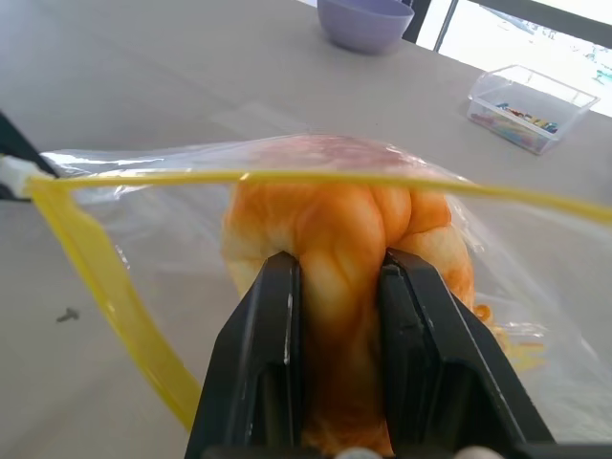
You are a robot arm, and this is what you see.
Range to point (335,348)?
about 74 mm
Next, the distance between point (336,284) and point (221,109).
about 281 mm
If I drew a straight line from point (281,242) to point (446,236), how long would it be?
about 42 mm
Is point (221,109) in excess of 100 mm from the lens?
yep
